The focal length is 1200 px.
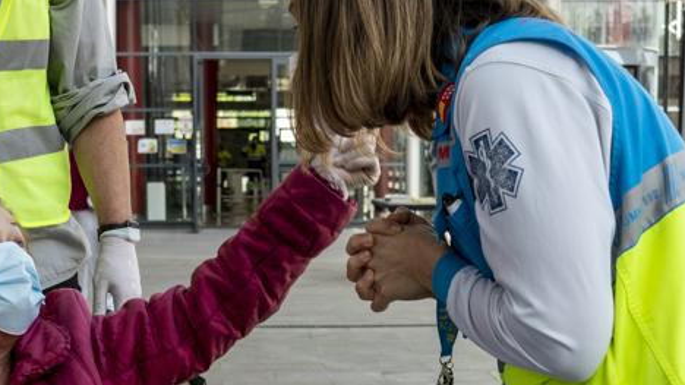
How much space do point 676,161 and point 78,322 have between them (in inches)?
46.7

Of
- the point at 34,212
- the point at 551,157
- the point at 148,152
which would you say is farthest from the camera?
the point at 148,152

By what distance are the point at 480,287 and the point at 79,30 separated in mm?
1310

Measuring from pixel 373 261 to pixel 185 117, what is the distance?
51.2 ft

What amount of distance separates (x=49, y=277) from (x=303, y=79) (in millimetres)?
929

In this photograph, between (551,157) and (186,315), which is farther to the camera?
(186,315)

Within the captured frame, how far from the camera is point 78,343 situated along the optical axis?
2307mm

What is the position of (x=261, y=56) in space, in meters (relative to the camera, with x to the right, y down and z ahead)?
(-1.20, -2.01, 17.66)

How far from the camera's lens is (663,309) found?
5.69 feet

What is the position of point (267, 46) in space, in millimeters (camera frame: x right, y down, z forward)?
(-1113, -2163, 17703)

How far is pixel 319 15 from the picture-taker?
1951 millimetres

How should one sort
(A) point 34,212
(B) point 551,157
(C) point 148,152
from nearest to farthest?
(B) point 551,157
(A) point 34,212
(C) point 148,152

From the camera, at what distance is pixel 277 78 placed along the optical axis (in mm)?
17812

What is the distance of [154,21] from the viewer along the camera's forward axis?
17594mm

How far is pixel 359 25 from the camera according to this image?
1.91m

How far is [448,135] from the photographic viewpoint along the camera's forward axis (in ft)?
6.27

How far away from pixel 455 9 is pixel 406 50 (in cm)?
12

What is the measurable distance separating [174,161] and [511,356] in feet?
52.8

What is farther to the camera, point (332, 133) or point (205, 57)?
point (205, 57)

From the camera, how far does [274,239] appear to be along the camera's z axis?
7.78 feet

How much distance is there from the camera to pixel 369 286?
2.15 meters

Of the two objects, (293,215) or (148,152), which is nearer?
(293,215)

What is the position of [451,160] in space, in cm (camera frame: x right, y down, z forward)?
(17, -5, 191)
